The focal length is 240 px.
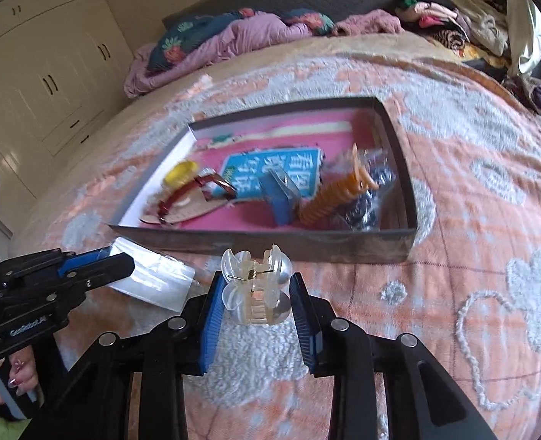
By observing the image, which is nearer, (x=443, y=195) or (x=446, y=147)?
(x=443, y=195)

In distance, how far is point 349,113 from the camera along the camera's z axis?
286 millimetres

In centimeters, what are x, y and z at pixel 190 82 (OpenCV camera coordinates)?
(-38.6, -68.1, 97.4)

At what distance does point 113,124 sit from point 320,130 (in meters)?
1.21

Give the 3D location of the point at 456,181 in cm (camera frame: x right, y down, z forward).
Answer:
(18.4, -3.7, 17.6)

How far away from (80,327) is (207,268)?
0.19 meters

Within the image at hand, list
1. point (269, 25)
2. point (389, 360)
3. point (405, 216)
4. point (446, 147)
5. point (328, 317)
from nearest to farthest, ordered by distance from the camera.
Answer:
point (389, 360), point (328, 317), point (405, 216), point (446, 147), point (269, 25)

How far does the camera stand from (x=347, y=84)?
40.6 centimetres

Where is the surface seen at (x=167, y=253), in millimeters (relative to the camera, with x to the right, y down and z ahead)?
(-106, 34, 224)

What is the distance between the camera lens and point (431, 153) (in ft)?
0.69

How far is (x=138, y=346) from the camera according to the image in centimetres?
6.5

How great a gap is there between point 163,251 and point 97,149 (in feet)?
2.68

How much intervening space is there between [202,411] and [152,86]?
1729 mm

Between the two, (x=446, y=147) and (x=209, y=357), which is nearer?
(x=209, y=357)

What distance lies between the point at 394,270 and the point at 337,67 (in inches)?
22.40

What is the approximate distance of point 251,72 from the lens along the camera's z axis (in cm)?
68.1

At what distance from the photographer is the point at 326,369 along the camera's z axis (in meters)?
0.07

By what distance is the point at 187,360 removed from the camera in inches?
2.48

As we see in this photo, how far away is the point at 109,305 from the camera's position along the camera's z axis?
20.2 cm

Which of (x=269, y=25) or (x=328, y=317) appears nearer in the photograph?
(x=328, y=317)

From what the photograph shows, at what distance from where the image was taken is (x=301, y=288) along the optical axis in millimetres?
106

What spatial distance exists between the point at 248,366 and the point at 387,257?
12.5 centimetres

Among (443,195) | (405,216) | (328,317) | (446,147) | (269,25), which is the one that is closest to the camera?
(328,317)
